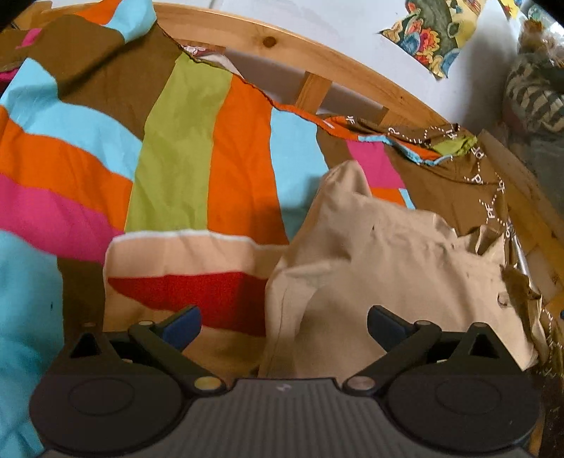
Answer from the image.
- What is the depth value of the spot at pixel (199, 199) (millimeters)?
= 217
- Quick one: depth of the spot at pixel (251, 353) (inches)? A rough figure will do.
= 7
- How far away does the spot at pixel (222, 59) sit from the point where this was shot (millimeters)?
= 284
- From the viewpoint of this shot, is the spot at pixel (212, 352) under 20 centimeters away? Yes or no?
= yes
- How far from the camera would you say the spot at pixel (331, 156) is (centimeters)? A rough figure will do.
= 36
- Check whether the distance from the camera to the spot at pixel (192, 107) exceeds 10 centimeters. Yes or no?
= yes
